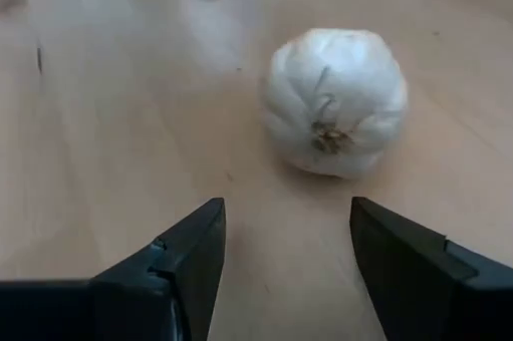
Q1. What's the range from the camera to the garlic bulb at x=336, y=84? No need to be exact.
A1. approx. 9 cm

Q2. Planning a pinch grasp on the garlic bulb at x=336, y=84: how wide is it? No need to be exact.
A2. approx. 4 cm

